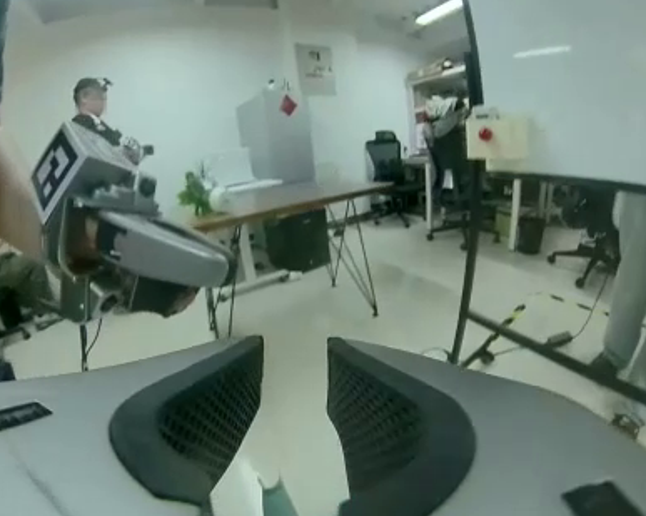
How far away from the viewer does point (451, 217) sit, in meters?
Roughly 3.16 m.
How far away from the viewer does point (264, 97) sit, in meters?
Roughly 2.16 m.
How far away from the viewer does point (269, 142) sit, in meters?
Roughly 2.35 m.
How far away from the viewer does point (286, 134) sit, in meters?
Roughly 2.44 m.
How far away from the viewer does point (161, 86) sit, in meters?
Roughly 2.13 m.
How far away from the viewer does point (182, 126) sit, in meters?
Roughly 2.41 m.
